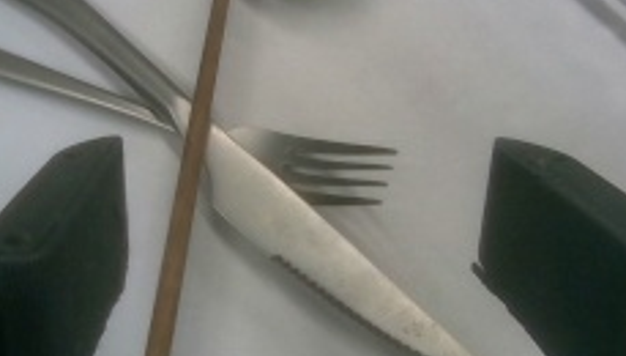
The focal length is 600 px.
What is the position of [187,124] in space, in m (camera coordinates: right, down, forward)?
(-0.042, -0.018, 0.196)

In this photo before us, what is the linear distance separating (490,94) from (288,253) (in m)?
0.091

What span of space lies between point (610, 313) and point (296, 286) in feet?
0.388

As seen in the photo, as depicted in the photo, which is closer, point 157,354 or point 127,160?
point 157,354

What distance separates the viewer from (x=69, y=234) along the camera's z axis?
2.81 inches

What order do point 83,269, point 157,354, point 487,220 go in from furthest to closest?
point 157,354, point 487,220, point 83,269

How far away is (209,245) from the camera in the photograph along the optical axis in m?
0.190

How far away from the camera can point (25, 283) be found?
0.064 meters

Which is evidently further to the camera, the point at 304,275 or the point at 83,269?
the point at 304,275

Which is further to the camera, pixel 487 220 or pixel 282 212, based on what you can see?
pixel 282 212

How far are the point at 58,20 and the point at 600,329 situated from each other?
8.03 inches

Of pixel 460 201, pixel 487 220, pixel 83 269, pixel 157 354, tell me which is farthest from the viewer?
pixel 460 201

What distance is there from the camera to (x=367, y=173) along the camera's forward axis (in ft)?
0.655

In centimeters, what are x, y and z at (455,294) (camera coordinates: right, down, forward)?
(4.2, 3.5, 18.8)

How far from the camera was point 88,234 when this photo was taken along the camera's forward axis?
0.258 feet

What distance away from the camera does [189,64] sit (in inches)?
8.32

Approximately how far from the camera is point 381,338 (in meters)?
0.180

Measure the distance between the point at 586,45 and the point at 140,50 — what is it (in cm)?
16.0

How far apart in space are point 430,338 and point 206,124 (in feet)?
0.312

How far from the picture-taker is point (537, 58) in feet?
0.708

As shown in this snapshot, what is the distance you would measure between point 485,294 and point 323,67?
0.092 meters

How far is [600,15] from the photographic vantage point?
0.222m

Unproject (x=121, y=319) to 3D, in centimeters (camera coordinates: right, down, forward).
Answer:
(-5.9, 4.3, 18.1)
